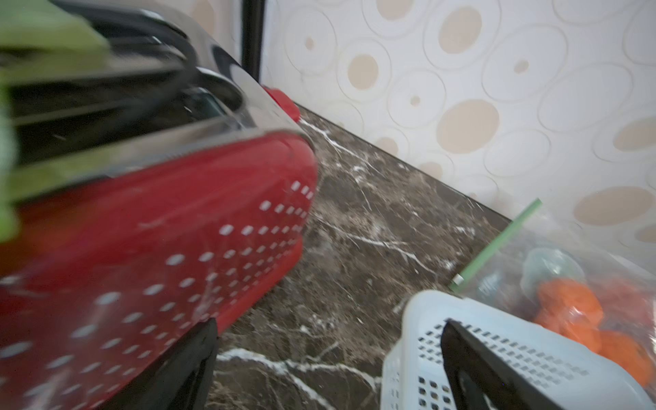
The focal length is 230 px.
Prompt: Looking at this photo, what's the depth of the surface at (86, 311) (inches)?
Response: About 3.2in.

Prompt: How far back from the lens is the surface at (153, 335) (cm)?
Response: The depth is 12.9cm.

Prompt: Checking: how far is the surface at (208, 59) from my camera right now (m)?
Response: Somewhere near 0.135m.

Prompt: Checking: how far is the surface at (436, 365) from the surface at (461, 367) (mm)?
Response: About 222mm, straight-line.

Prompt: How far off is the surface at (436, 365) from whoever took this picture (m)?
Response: 0.257m.

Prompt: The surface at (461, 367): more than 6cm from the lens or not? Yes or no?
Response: yes

